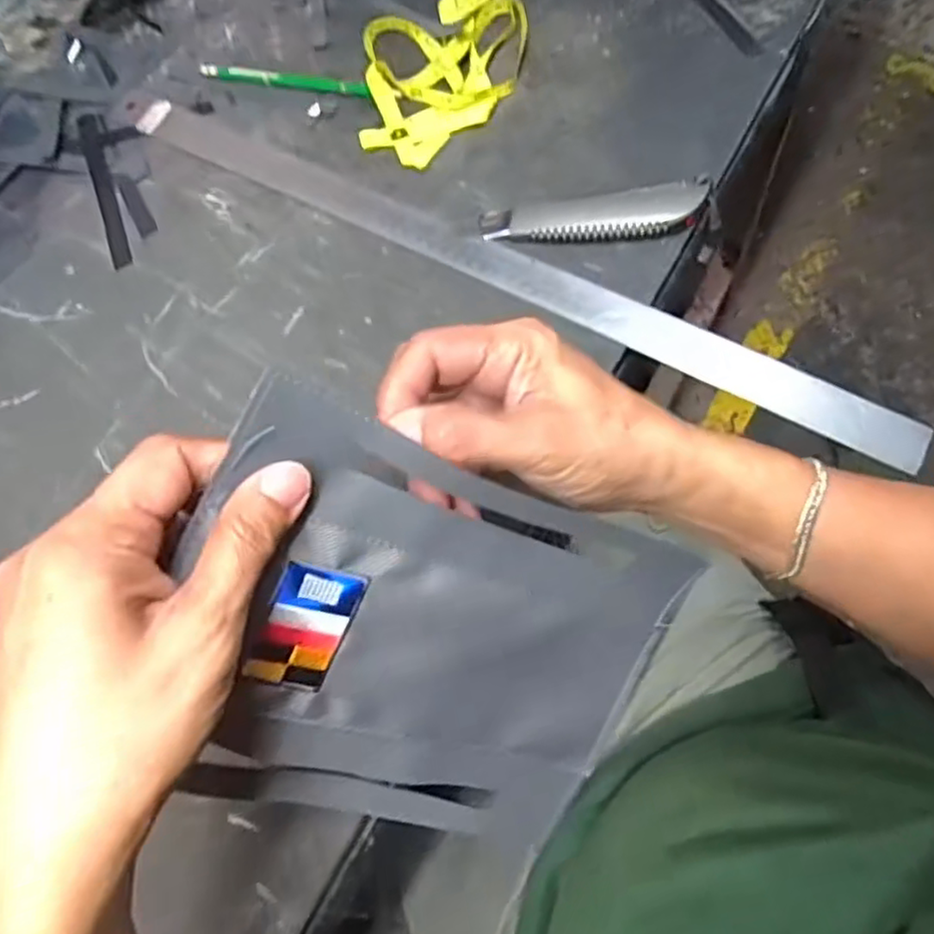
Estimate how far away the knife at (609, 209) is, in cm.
43.4
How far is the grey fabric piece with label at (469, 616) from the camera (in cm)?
28.4
